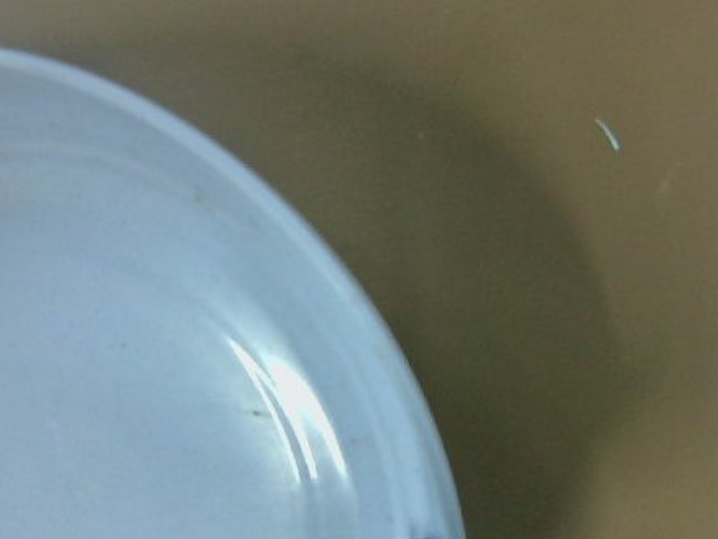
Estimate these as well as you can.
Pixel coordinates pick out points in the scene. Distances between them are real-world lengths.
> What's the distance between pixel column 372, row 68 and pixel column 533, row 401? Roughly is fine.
9 cm
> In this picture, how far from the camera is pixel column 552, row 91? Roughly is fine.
17 cm
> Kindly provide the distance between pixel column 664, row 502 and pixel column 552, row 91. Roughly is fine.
10 cm
